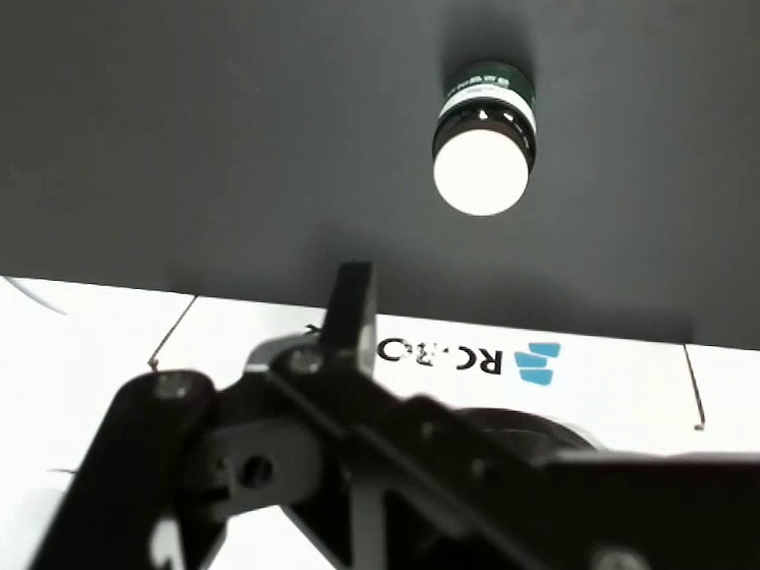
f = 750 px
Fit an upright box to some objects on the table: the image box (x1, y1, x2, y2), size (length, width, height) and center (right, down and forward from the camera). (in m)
- dark bottle with white cap: [432, 61, 537, 216]; [0.056, 0.055, 0.122]; [0.068, -0.102, 0.459] m

